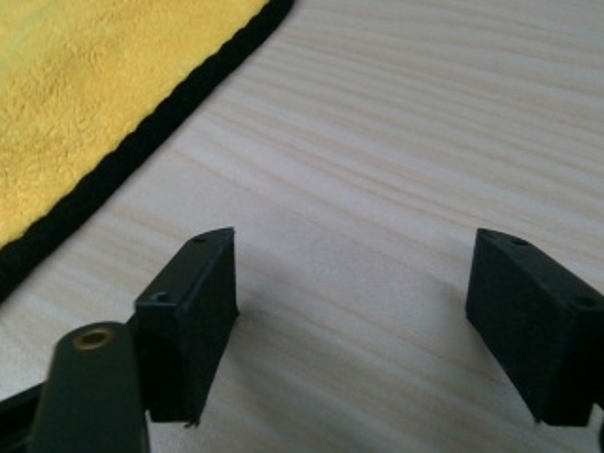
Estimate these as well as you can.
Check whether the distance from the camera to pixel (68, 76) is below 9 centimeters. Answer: No
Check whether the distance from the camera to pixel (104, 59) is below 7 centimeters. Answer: No
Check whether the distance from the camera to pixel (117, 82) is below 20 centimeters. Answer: Yes
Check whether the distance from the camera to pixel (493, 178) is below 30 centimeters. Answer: Yes
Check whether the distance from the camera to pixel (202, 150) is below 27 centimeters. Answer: Yes
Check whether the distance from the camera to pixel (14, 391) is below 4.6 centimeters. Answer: No
